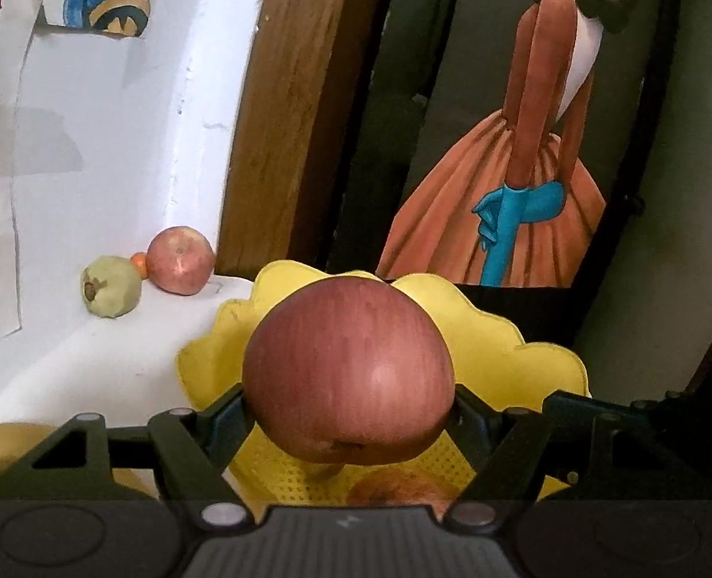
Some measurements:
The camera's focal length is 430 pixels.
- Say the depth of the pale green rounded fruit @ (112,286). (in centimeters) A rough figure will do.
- 31 cm
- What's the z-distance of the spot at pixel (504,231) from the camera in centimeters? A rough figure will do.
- 81 cm
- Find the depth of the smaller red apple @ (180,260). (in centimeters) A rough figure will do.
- 36 cm
